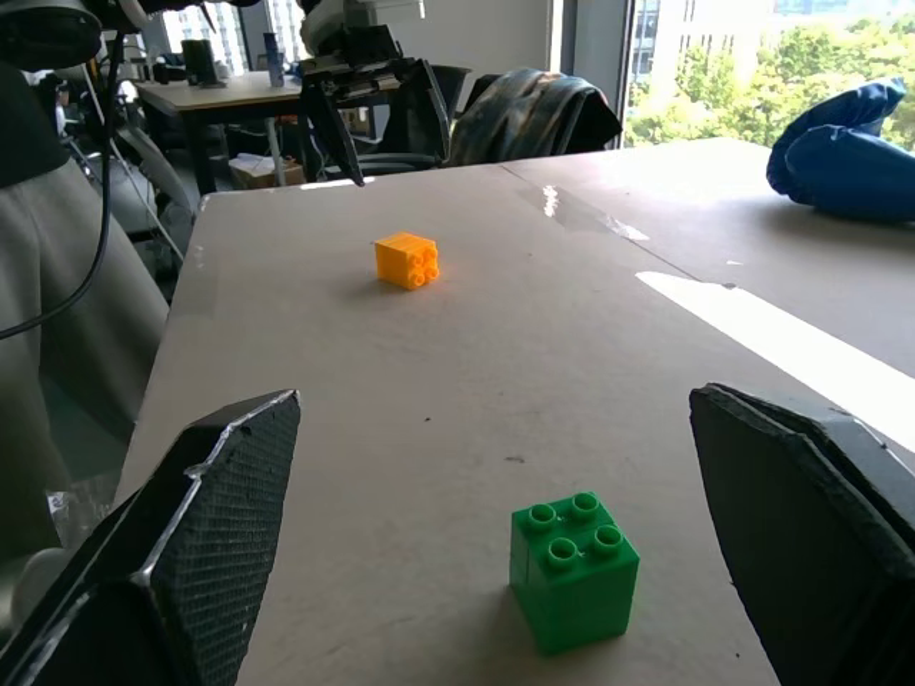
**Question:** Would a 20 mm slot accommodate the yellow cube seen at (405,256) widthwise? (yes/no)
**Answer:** no

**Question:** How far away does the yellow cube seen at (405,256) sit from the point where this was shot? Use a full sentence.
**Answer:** Seen from the camera, the yellow cube seen at (405,256) lies at a depth of 42.2 cm.

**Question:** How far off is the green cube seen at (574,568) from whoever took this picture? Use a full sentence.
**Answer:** Seen from the camera, the green cube seen at (574,568) lies at a depth of 17.2 cm.

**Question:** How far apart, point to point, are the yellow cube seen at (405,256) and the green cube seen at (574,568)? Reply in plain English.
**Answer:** Straight-line distance, the yellow cube seen at (405,256) to the green cube seen at (574,568): 29.3 cm.

